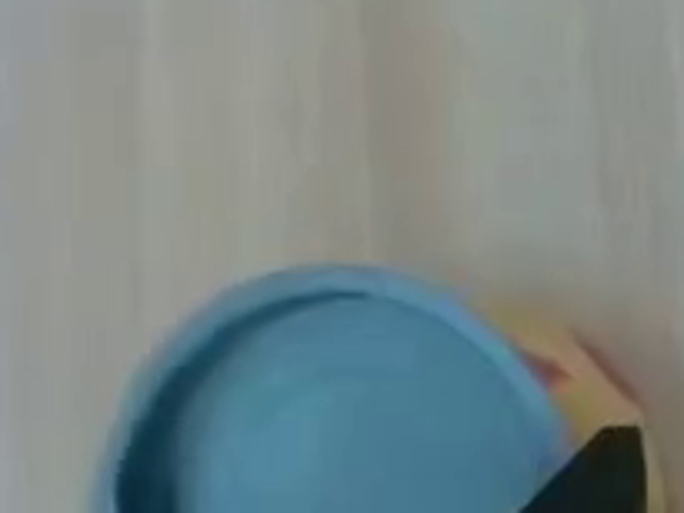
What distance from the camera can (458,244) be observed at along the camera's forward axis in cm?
15.2

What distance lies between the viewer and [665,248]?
0.136 metres

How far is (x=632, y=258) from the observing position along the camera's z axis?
0.454 ft

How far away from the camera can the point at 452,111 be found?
6.06 inches

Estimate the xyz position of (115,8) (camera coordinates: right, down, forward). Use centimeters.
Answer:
(-3.5, -4.0, 18.7)

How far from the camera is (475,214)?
151 mm

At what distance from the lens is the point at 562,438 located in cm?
11.8

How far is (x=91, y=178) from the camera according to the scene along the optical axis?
18.6 cm

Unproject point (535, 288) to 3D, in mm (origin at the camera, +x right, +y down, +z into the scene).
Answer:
(26, 4, 145)

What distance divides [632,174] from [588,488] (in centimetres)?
6.4

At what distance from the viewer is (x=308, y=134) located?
16.6 centimetres

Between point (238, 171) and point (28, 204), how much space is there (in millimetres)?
41

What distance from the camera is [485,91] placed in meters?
0.151

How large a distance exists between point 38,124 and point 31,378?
4.1cm

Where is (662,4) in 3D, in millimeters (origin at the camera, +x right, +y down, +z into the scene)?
(42, -34, 139)
